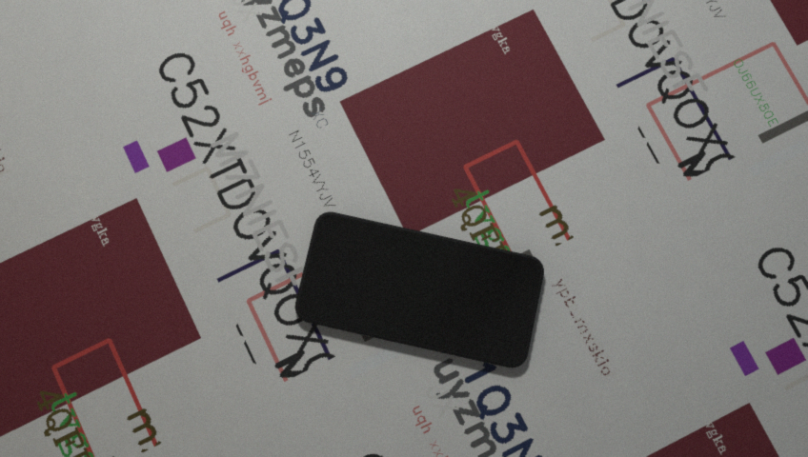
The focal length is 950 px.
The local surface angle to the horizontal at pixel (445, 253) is 0 deg.
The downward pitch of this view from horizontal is 80 deg.
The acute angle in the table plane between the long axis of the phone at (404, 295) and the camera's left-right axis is 13 deg.
